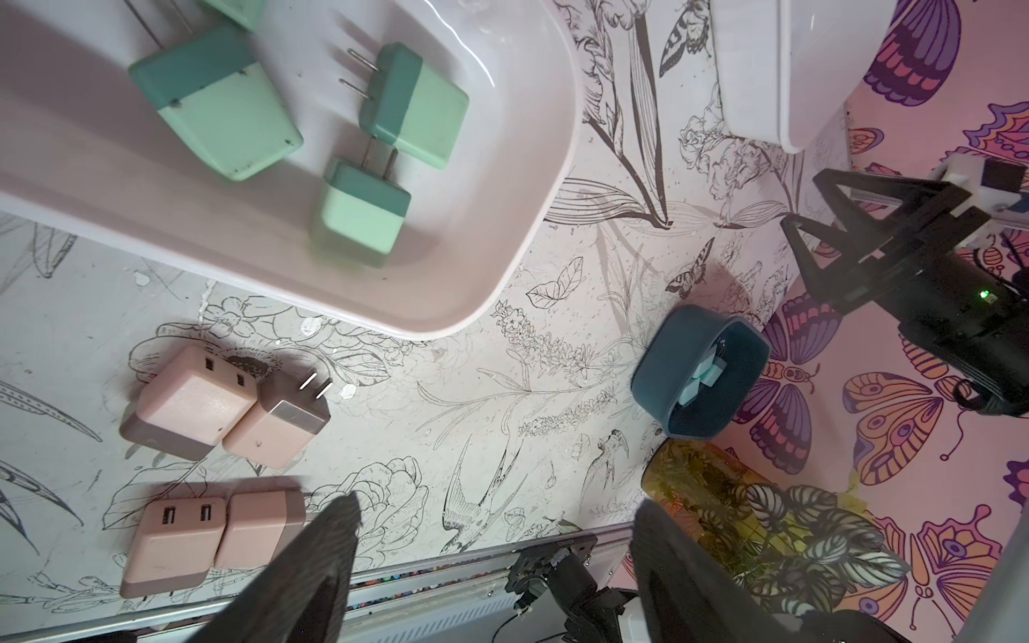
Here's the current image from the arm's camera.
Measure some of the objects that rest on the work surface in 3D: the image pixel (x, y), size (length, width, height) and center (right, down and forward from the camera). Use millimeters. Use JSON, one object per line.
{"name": "pink charger plug", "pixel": [189, 406], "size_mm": [48, 40, 27], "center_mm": [-174, 38, 189]}
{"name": "pink charger plug", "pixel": [174, 545], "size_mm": [44, 40, 27], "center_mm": [-208, 126, 215]}
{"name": "pink charger plug", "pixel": [288, 415], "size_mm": [55, 39, 28], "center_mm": [-145, 52, 220]}

